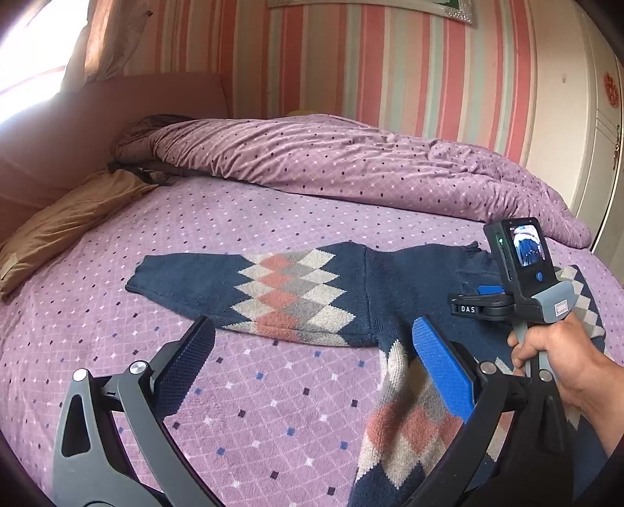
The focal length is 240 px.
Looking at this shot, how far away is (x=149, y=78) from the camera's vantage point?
2.798ft

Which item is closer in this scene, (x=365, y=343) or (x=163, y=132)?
(x=365, y=343)

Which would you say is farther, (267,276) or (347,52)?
(347,52)

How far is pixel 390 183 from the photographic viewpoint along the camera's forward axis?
582 millimetres

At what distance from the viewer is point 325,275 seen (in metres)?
0.36

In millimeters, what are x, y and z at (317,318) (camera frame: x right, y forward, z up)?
(7, 289, -84)

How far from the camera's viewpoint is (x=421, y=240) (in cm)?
47.4

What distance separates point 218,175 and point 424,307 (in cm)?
70.8

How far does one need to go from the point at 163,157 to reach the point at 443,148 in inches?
40.02

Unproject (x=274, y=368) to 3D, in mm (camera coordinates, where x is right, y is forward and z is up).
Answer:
(-41, 242, -131)

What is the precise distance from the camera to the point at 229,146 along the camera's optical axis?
65.8 centimetres

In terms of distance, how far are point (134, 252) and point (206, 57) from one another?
171.6cm

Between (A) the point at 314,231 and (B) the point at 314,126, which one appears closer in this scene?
(A) the point at 314,231

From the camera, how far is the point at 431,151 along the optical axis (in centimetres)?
68.6

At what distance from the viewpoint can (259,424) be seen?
0.601 feet

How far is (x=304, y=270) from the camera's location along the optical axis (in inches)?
14.58

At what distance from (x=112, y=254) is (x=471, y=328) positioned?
26.65 inches
